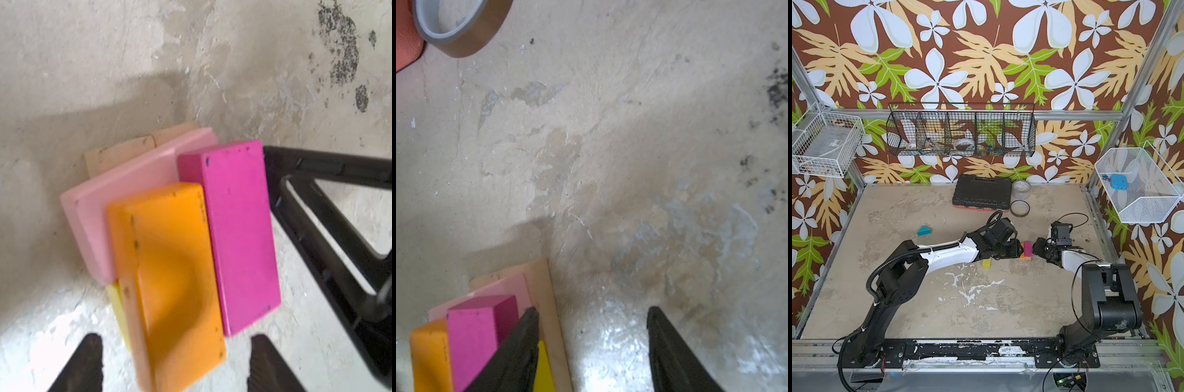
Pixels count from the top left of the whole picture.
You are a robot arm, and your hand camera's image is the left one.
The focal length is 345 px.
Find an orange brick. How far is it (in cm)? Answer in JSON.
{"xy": [168, 283], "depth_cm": 10.3}
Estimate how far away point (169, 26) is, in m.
0.159
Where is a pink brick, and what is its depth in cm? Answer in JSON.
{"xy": [102, 200], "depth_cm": 10.9}
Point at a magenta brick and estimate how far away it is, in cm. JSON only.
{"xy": [234, 230], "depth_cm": 11.9}
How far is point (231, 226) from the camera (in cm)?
11.8
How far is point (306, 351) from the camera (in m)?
0.212
